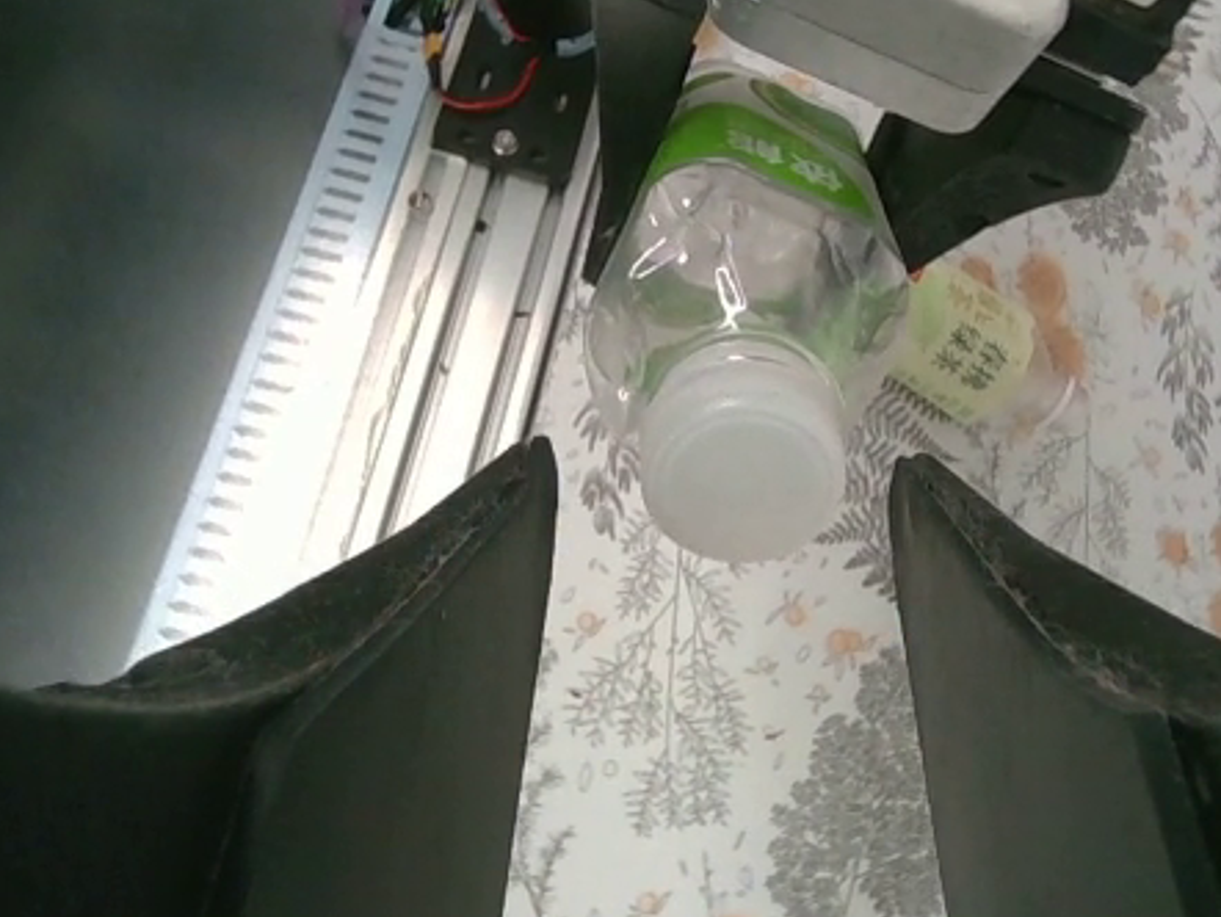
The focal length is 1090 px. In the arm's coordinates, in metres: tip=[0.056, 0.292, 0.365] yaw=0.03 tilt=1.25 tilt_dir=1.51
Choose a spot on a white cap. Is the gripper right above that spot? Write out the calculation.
White cap: pixel (744, 459)
Going straight down, the gripper lands at: (683, 510)
Offset right in the picture ≈ 0.008 m
Offset up in the picture ≈ 0.007 m
Picture right, in the arm's axes = (cos(yaw), sin(yaw)) = (cos(0.03), sin(0.03)) = (1.000, 0.030)
Picture up, in the arm's axes = (-sin(yaw), cos(yaw)) = (-0.030, 1.000)
Move = offset right × picture right + offset up × picture up = 0.008 × (1.000, 0.030) + 0.007 × (-0.030, 1.000) = (0.008, 0.007) m
Goal = tip + move = (0.056, 0.292) + (0.008, 0.007) = (0.064, 0.299) m
Length of the move = √(0.008² + 0.007²) = 0.011 m
Lined up (within 0.02 m)? 0.011 < 0.02, so yes
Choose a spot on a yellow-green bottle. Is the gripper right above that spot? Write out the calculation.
Yellow-green bottle: pixel (982, 349)
Going straight down, the gripper lands at: (683, 510)
Offset right in the picture ≈ 0.201 m
Offset up in the picture ≈ 0.143 m
Picture right, in the arm's axes = (cos(yaw), sin(yaw)) = (cos(0.03), sin(0.03)) = (1.000, 0.030)
Picture up, in the arm's axes = (-sin(yaw), cos(yaw)) = (-0.030, 1.000)
Move = offset right × picture right + offset up × picture up = 0.201 × (1.000, 0.030) + 0.143 × (-0.030, 1.000) = (0.197, 0.149) m
Goal = tip + move = (0.056, 0.292) + (0.197, 0.149) = (0.253, 0.441) m
Length of the move = √(0.197² + 0.149²) = 0.247 m
Lined up (within 0.02 m)? 0.247 ≥ 0.02, so no
